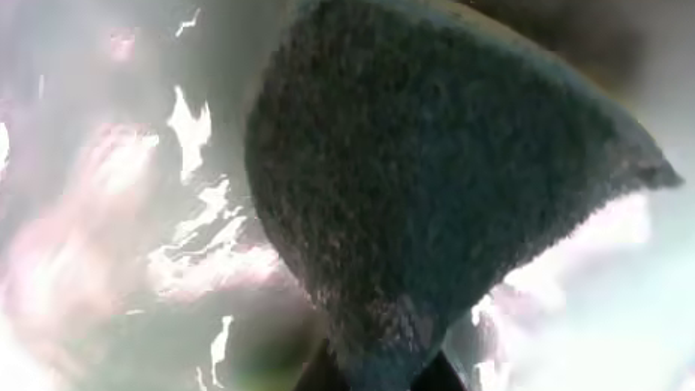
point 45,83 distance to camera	8 cm
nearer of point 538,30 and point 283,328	point 538,30
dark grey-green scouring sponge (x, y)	420,177
